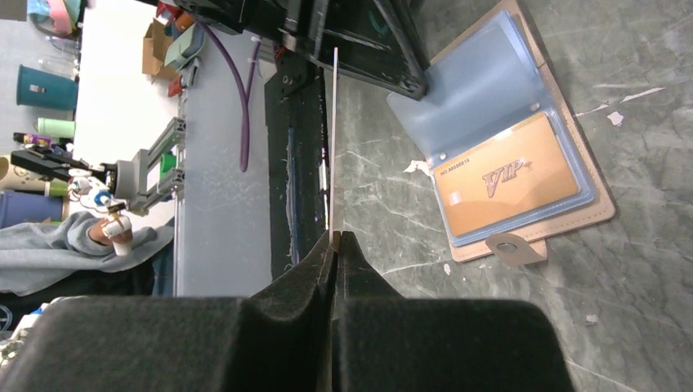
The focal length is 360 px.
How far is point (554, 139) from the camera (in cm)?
21.0
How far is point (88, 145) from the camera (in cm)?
219.1
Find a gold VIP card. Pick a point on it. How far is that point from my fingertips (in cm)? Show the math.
Where the fingertips would meet: pixel (339, 239), depth ≈ 14.9 cm
Gold VIP card: pixel (506, 177), depth ≈ 23.2 cm
Forward = object depth − fingertip depth = 23.2 − 14.9 = 8.3 cm
Right of the fingertips ≈ 10.6 cm
Down from the fingertips ≈ -3.0 cm
Distance = √(forward² + right² + down²) = √(8.3² + 10.6² + (-3.0)²) = 13.8 cm
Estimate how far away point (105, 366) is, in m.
0.029
